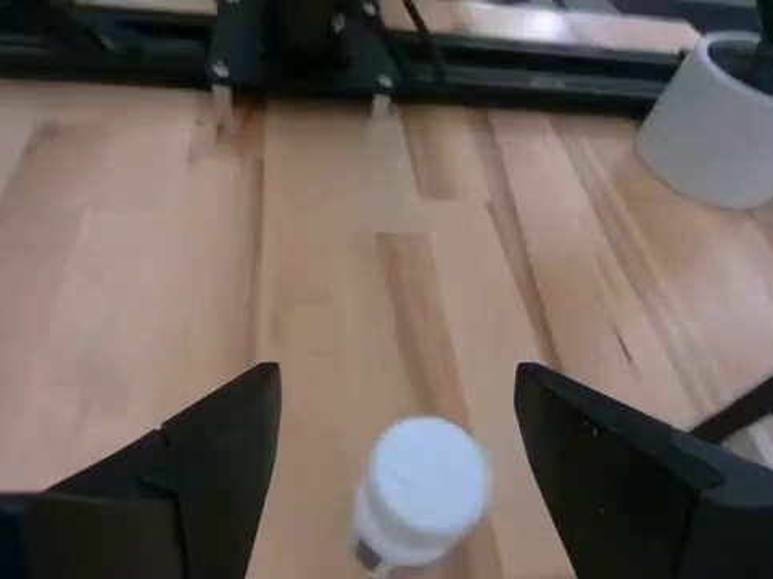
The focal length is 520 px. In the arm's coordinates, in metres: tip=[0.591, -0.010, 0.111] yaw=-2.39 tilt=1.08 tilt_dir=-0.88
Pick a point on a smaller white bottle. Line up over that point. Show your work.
Smaller white bottle: pixel (425, 491)
Spot straight below the gripper: (375, 469)
Gap right in the image ≈ 0.014 m
Gap up in the image ≈ -0.006 m
Image right, in the arm's axes = (cos(yaw), sin(yaw)) = (cos(-2.39), sin(-2.39)) = (-0.731, -0.683)
Image up, in the arm's axes = (-sin(yaw), cos(yaw)) = (0.683, -0.731)
Move = gap right * image right + gap up * image up = 0.014 * (-0.731, -0.683) + (-0.006) * (0.683, -0.731) = (-0.014, -0.005) m
Goal = tip + move = (0.591, -0.010) + (-0.014, -0.005) = (0.577, -0.015) m
Length of the move = sqrt((-0.014)^2 + (-0.005)^2) = 0.015 m
Lined up to begin with (within 0.02 m)? 0.015 < 0.02, so yes
